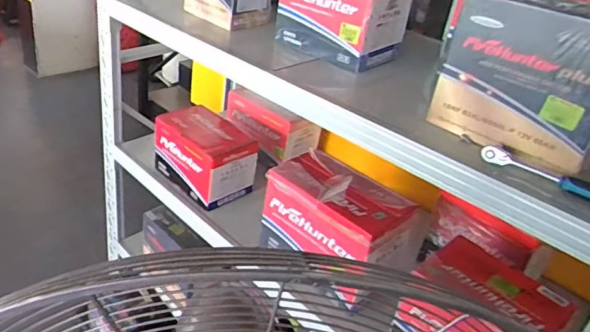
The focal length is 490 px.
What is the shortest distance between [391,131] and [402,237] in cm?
37.2

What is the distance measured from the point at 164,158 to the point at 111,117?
0.912 ft

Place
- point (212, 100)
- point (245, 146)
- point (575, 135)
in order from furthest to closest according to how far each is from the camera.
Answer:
point (212, 100)
point (245, 146)
point (575, 135)

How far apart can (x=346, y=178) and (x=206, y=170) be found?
0.392 meters

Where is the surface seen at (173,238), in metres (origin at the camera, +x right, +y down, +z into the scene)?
(-0.403, 0.238, 1.606)

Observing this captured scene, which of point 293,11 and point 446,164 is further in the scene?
point 293,11

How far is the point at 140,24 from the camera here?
1.274m

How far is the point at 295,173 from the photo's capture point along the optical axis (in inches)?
47.56

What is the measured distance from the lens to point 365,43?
1.075 metres

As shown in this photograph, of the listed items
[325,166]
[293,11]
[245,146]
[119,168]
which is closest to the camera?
[293,11]

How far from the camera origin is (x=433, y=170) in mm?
849

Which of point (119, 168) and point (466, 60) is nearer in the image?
point (466, 60)

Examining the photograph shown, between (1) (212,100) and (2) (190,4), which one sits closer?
(2) (190,4)

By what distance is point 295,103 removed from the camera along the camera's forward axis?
1.006 m

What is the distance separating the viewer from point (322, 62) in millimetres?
1138

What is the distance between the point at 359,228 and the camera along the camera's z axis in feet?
3.571

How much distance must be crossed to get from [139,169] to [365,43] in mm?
865

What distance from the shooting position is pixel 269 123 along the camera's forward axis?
62.57 inches

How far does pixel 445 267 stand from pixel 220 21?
30.24 inches

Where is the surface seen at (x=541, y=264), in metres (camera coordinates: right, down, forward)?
(0.598, 0.239, 1.347)

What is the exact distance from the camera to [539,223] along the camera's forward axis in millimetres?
766

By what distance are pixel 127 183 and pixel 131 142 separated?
14.3 cm

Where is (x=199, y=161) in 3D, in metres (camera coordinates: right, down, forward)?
(-0.268, -0.011, 1.358)
